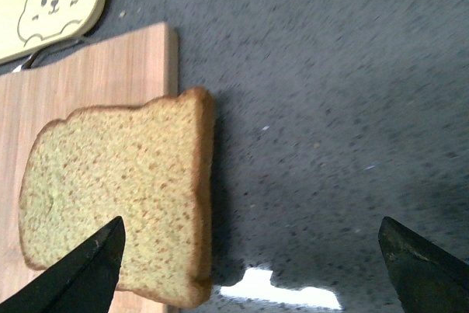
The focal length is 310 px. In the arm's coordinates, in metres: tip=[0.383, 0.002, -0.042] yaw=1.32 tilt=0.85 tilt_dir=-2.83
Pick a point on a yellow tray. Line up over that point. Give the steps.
Yellow tray: at (28, 8)
Going straight down, the gripper lands at: (307, 219)
Gap right in the image ≈ -0.266 m
Gap up in the image ≈ 0.198 m
Image right, in the arm's axes = (cos(yaw), sin(yaw)) = (cos(1.32), sin(1.32)) = (0.248, 0.969)
Image up, in the arm's axes = (-sin(yaw), cos(yaw)) = (-0.969, 0.248)
Move = gap right * image right + gap up * image up = -0.266 * (0.248, 0.969) + 0.198 * (-0.969, 0.248) = (-0.258, -0.209) m
New position = tip + move = (0.383, 0.002) + (-0.258, -0.209) = (0.125, -0.207) m
Distance to move = sqrt((-0.258)^2 + (-0.209)^2) = 0.332 m
Lined up before the move (within 0.02 m)? 0.332 >= 0.02, so no
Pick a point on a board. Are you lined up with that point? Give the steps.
Board: at (130, 68)
Going straight down, the gripper lands at: (307, 219)
Gap right in the image ≈ -0.117 m
Gap up in the image ≈ 0.101 m
Image right, in the arm's axes = (cos(yaw), sin(yaw)) = (cos(1.32), sin(1.32)) = (0.248, 0.969)
Image up, in the arm's axes = (-sin(yaw), cos(yaw)) = (-0.969, 0.248)
Move = gap right * image right + gap up * image up = -0.117 * (0.248, 0.969) + 0.101 * (-0.969, 0.248) = (-0.127, -0.088) m
New position = tip + move = (0.383, 0.002) + (-0.127, -0.088) = (0.256, -0.086) m
Distance to move = sqrt((-0.127)^2 + (-0.088)^2) = 0.155 m
Lined up (within 0.02 m)? 0.155 >= 0.02, so no
